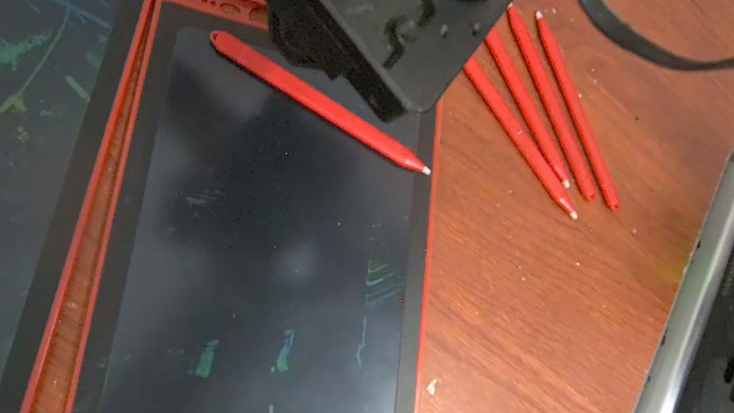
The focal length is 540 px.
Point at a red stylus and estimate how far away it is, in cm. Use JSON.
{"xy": [225, 43], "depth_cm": 24.9}
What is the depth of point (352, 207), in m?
0.255
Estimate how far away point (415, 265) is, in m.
0.261
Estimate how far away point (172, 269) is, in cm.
22.5
